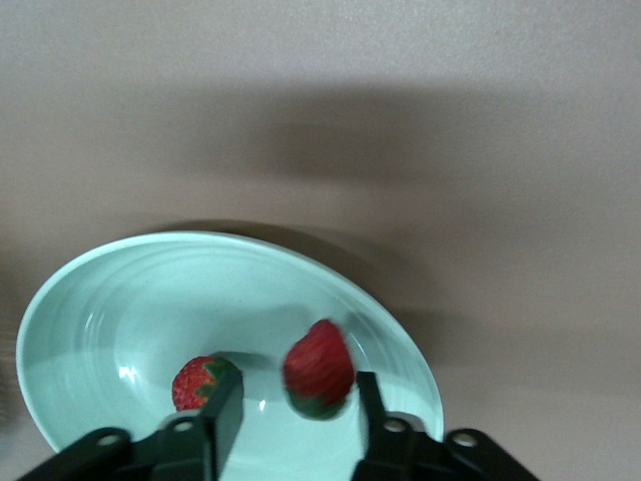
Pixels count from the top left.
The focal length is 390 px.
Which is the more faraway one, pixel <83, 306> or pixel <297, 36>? pixel <83, 306>
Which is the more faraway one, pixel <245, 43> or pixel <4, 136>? pixel <4, 136>
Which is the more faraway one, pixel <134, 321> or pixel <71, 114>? pixel <134, 321>
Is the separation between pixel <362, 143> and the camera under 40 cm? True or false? true
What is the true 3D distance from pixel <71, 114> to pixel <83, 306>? around 8.5 cm
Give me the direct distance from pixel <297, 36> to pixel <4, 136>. around 13.0 cm
